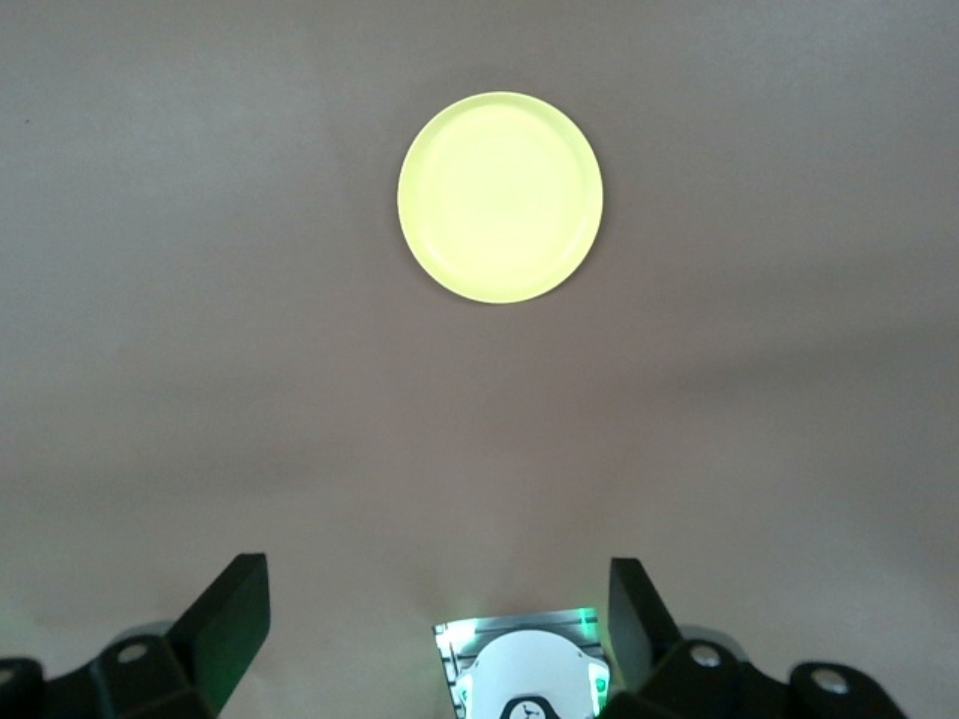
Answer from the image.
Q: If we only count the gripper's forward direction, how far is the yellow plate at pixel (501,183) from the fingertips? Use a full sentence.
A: The fingertips would draw even with the yellow plate at pixel (501,183) after a forward move of 0.389 meters.
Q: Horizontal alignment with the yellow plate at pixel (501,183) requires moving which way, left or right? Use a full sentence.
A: Relative to the gripper, the yellow plate at pixel (501,183) is on the right.
